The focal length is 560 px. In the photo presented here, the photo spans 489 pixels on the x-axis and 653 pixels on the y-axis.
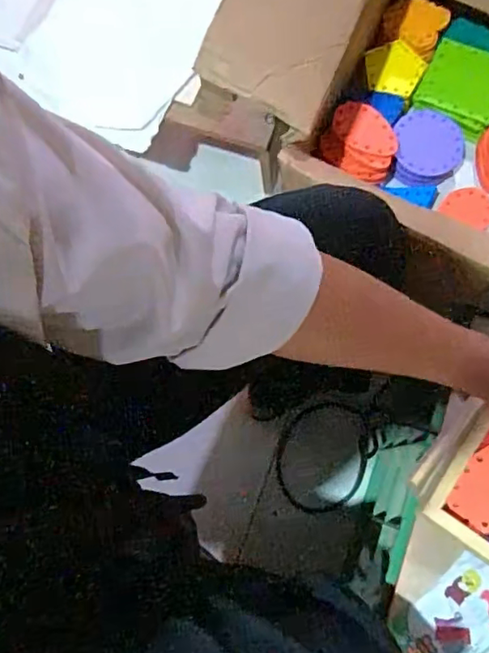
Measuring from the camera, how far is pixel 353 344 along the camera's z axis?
38.3cm

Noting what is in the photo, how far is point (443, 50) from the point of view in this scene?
0.720 m

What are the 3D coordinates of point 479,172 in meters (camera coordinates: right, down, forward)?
(0.299, -0.193, 0.691)

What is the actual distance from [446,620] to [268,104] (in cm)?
52.5

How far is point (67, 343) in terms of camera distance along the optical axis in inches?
11.71

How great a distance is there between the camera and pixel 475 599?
0.527 meters

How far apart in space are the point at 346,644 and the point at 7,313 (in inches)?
15.05

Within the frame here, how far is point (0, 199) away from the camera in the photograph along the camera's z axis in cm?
19.8

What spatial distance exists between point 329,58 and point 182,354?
13.74 inches

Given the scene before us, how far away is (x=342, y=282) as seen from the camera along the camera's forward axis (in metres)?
0.374

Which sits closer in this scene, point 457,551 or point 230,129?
point 457,551

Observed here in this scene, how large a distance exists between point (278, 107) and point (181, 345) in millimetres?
306

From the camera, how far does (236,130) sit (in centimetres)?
87.2

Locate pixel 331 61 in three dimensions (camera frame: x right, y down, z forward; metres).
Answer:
(0.086, -0.250, 0.539)

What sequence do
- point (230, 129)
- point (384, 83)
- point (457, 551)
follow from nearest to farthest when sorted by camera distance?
point (457, 551)
point (384, 83)
point (230, 129)

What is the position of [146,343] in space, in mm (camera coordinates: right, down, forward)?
(-52, 10, 317)

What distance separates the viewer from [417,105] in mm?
724

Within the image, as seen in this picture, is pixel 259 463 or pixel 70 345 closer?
pixel 70 345

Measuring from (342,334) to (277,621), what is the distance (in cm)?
25.3

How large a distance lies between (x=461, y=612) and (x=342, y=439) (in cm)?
35.6

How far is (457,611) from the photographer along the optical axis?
1.725ft

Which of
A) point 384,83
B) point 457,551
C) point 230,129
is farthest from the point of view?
point 230,129
